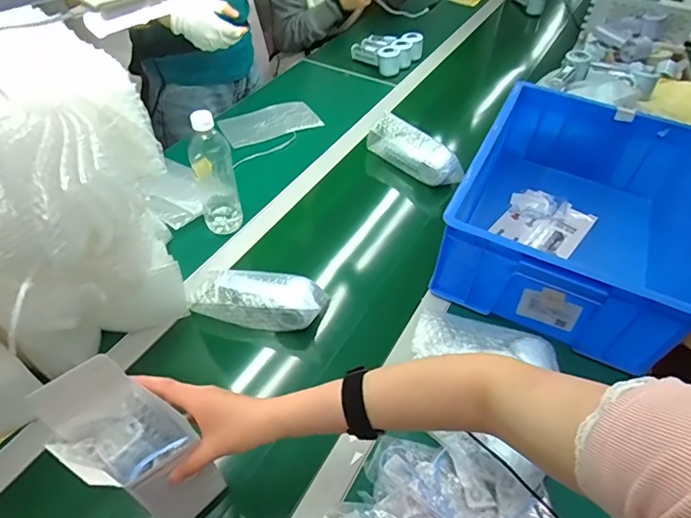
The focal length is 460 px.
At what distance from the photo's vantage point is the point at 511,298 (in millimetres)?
699

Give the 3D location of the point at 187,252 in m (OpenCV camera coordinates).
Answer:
(-0.283, -0.012, 0.834)

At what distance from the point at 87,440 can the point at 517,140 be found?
2.904ft

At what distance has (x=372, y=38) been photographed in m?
1.301

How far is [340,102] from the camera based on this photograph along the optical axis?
3.928ft

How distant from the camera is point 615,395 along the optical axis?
0.832ft

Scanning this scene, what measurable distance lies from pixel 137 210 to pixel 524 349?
50.9 centimetres

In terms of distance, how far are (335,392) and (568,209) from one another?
25.46 inches

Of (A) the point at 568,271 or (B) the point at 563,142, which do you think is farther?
(B) the point at 563,142

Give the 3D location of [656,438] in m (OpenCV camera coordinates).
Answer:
(0.156, 0.090, 0.232)

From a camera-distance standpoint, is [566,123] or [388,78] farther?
[388,78]

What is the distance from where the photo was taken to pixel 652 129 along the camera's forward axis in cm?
82.0

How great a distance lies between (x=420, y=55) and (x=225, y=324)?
962 mm

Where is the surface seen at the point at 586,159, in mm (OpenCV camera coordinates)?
(487, -201, 939)

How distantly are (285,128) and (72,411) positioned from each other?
79.0cm

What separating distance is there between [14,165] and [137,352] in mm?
399

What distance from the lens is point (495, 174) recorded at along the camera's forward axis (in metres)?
0.884

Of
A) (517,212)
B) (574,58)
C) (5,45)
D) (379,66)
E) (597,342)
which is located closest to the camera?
(5,45)

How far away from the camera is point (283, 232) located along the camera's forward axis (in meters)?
1.461

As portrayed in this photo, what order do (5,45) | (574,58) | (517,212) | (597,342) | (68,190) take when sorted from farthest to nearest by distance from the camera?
(574,58)
(517,212)
(597,342)
(5,45)
(68,190)

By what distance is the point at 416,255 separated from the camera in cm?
96.9

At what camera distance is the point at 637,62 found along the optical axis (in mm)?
1090
